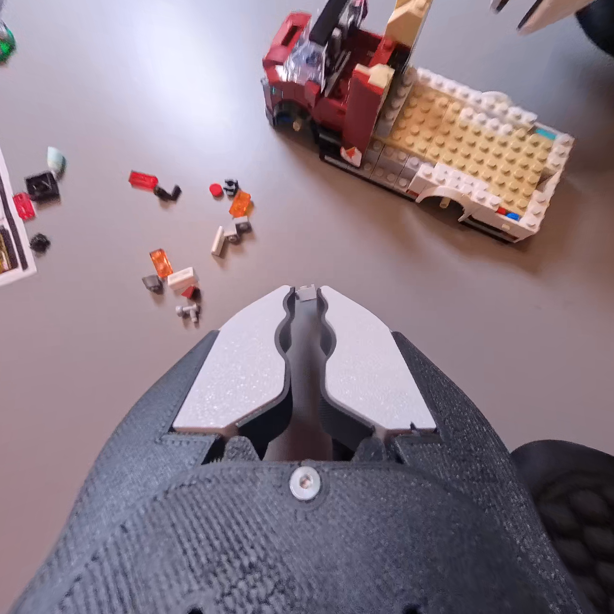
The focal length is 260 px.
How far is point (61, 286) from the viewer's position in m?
0.160

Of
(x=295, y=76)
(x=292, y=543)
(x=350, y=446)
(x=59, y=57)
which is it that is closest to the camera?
(x=292, y=543)

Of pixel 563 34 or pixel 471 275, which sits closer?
pixel 471 275

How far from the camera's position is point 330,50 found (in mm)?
138

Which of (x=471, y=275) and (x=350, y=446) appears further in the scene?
(x=471, y=275)

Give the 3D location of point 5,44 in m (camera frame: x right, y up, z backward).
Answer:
(-0.208, 0.181, -0.178)

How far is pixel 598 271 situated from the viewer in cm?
16.1

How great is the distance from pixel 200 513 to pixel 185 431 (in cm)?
2.1

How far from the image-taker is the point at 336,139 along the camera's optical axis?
0.155m

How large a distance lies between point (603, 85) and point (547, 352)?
0.191m

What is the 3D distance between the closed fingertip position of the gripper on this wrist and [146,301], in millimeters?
100

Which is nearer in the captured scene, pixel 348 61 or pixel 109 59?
pixel 348 61

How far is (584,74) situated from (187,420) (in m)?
0.314

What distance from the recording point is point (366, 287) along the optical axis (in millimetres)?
161

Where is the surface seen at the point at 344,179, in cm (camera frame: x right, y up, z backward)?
(2.5, 8.4, -17.0)

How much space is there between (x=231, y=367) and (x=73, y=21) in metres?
0.284

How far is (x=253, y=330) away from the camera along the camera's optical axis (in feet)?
0.313

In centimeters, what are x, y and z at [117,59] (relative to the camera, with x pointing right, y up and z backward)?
(-13.3, 17.4, -18.1)

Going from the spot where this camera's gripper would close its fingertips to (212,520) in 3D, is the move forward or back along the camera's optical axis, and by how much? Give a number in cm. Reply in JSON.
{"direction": "back", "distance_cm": 9.9}

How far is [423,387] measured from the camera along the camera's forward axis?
0.243 ft

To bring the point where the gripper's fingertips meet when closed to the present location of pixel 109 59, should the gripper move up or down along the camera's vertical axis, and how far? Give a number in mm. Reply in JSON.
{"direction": "up", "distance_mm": 164}

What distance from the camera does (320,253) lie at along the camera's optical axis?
164mm

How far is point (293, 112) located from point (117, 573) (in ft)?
0.631

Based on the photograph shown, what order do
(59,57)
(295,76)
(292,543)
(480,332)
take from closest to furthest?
(292,543)
(295,76)
(480,332)
(59,57)

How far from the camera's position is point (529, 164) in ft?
0.491

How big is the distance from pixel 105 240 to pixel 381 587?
206mm

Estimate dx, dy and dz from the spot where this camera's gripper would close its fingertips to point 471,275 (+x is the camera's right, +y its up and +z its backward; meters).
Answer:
(0.104, 0.011, -0.017)
